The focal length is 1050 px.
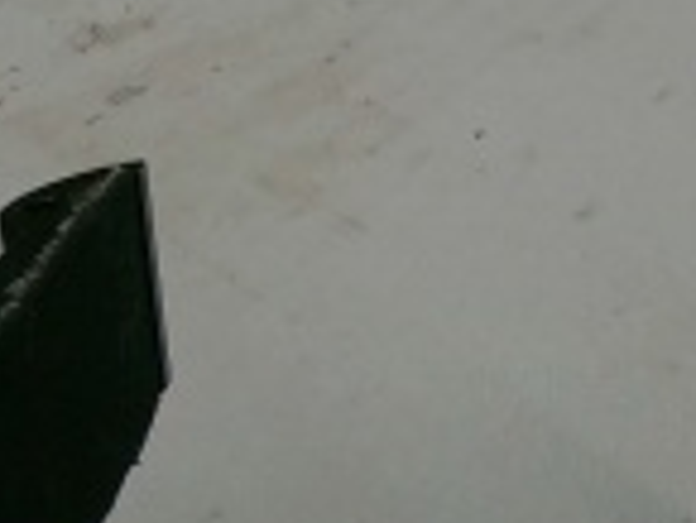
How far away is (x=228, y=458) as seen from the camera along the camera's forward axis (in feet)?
0.53

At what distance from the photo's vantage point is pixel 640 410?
5.99 inches

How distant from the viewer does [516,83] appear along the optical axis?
0.21 metres

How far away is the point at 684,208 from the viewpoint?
180 mm

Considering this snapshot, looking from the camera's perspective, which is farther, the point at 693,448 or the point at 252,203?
the point at 252,203

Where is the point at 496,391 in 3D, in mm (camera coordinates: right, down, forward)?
(23, 19, 159)

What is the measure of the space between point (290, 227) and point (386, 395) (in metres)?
0.04

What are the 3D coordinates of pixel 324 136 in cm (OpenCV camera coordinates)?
(-0.4, -2.6, 21.3)

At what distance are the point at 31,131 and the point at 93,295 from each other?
0.504ft

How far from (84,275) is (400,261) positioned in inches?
3.92

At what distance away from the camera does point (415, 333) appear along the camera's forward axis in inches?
6.73

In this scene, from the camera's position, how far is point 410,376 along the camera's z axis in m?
0.17

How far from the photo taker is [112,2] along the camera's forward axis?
27.1cm

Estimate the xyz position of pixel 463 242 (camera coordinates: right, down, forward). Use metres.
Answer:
(0.021, -0.004, 0.184)

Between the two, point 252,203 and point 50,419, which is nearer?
point 50,419

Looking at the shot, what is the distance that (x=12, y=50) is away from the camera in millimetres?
262

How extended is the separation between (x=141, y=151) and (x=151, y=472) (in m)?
0.08

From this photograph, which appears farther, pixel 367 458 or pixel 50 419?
pixel 367 458

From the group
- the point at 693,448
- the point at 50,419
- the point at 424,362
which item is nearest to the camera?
the point at 50,419

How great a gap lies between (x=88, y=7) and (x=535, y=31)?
0.387ft

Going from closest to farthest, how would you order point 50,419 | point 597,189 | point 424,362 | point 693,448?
point 50,419, point 693,448, point 424,362, point 597,189

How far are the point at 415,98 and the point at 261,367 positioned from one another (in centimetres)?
7.4

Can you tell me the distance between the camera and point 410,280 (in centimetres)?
18.0
